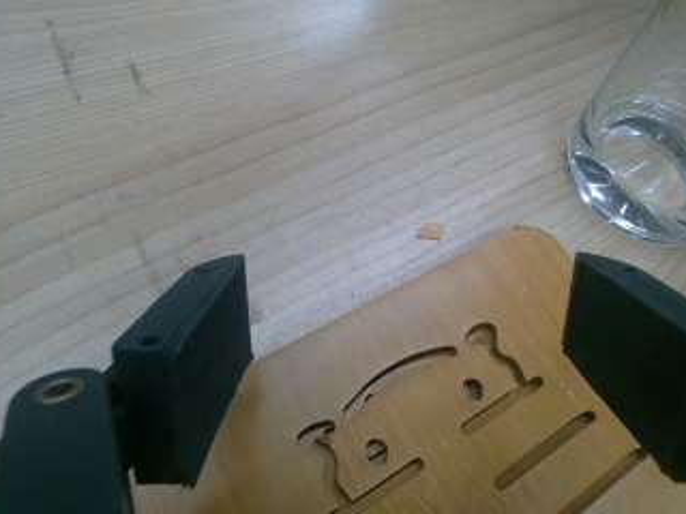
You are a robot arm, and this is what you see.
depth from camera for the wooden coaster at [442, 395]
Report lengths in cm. Approximately 12.6 cm.
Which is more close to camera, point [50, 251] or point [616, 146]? That would be point [50, 251].
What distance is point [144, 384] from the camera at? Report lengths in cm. Looks like 6.5 cm.
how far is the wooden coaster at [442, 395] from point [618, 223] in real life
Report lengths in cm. About 9.7 cm apart.
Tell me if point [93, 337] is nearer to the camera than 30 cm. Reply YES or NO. YES.
